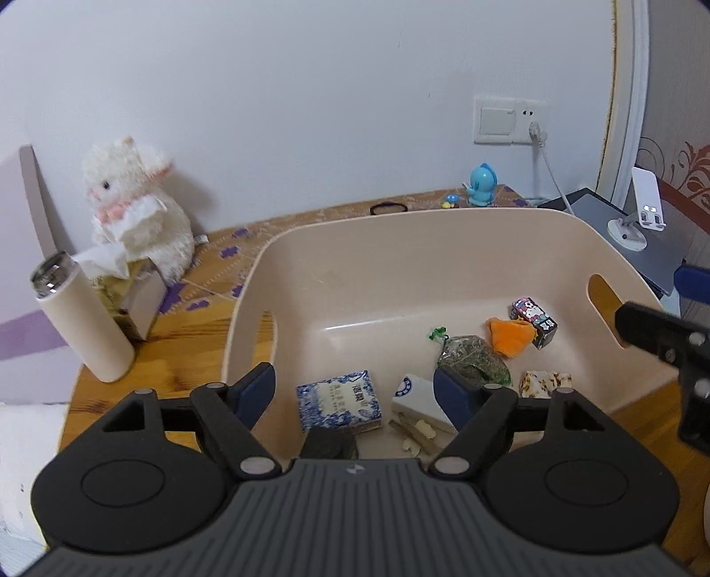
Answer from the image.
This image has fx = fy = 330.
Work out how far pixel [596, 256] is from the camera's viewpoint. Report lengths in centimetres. Roughly 24.5 cm from the viewpoint.
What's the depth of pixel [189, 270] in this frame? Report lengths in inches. 18.1 in from the camera.
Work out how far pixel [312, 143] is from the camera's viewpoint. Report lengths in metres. I'd estimate 0.488 m.
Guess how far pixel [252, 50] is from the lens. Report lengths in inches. Looks like 14.5 in.
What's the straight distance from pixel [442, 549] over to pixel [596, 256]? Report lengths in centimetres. My estimate is 30.1 cm.
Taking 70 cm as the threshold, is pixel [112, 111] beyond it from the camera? no
